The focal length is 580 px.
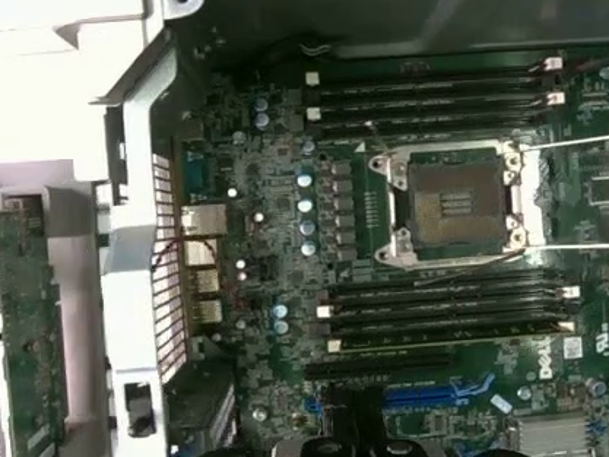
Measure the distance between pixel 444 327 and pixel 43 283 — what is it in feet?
0.780

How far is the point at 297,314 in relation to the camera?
1.153 feet

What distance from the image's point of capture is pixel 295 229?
1.151 feet

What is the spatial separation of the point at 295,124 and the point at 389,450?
0.856ft

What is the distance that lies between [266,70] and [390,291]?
0.153 metres

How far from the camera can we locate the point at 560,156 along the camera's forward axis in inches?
13.73

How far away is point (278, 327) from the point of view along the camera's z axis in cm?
34.7

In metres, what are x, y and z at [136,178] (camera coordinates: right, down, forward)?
(-0.063, -0.019, 0.218)

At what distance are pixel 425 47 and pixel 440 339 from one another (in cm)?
17.6

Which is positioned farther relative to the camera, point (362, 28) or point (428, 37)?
point (428, 37)

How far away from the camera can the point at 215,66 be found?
0.338m

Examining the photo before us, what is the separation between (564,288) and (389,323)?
4.18 inches

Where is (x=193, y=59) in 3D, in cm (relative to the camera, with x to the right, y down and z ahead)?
(-4.9, -7.5, 25.6)

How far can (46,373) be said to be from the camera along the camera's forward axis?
0.330m

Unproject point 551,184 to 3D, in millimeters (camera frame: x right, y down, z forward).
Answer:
(152, -27, 349)

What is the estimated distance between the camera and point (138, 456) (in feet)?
0.669

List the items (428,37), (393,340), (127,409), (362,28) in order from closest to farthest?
1. (127,409)
2. (362,28)
3. (428,37)
4. (393,340)

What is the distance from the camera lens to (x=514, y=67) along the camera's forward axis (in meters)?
0.346

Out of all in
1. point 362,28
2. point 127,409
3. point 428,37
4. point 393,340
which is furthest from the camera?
point 393,340

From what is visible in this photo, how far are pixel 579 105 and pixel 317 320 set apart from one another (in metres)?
0.208

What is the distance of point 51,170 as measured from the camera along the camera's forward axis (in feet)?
1.203

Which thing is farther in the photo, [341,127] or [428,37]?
[341,127]
